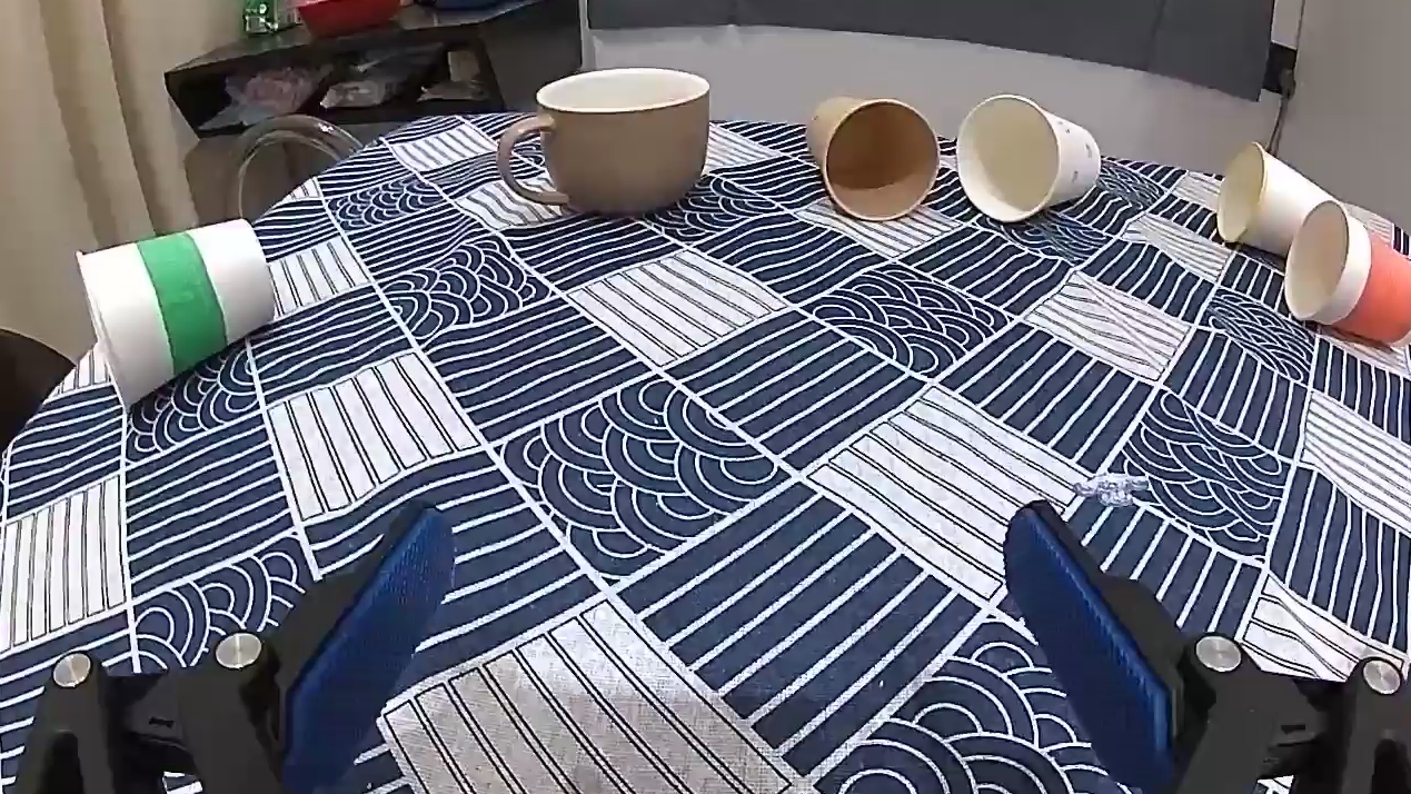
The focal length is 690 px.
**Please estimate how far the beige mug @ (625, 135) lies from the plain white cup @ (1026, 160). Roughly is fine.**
around 9 in

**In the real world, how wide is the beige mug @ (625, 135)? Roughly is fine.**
around 4 in

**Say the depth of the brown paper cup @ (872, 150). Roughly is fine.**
around 15 in

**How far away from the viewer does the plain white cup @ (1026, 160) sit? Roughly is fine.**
around 15 in

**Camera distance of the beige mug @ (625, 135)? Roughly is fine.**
around 13 in

